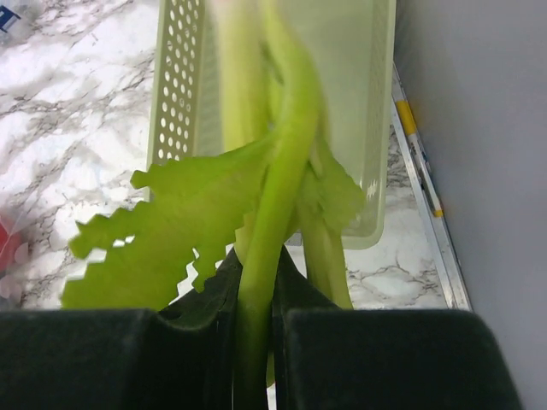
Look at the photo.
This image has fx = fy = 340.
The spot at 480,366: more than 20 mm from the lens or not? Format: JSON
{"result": true}
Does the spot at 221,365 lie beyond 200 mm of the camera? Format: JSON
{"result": false}
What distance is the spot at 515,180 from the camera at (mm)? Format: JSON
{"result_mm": 228}
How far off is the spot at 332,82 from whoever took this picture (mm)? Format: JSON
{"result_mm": 360}
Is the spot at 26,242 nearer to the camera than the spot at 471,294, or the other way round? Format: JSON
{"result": "spot at 471,294"}
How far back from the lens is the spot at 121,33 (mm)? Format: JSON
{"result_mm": 405}
